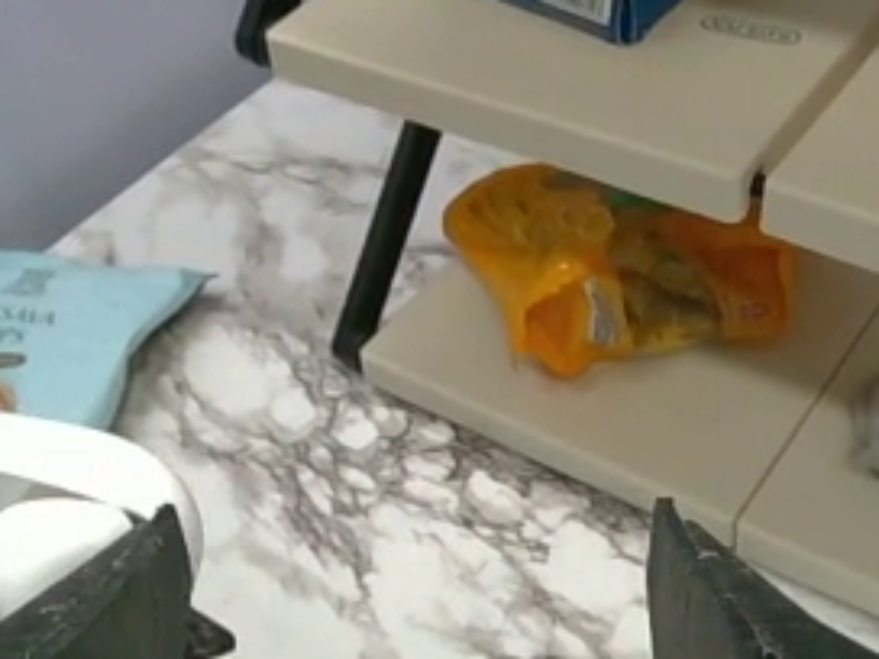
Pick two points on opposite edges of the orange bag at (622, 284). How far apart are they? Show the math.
True span ≈ 17.6 cm
Edge pixels: (464, 253), (787, 318)
Span in pixels = √((787 - 464)² + (318 - 253)²) = 329 px
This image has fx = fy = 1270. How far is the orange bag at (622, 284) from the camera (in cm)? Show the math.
Depth = focal length · true span / span in pixels = 1270 · 17.6 / 329 = 67.9 cm
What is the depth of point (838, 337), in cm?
66.5
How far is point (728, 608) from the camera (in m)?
0.11
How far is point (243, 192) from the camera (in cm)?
86.4
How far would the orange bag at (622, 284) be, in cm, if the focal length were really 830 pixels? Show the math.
Depth = focal length · true span / span in pixels = 830 · 17.6 / 329 = 44.4 cm
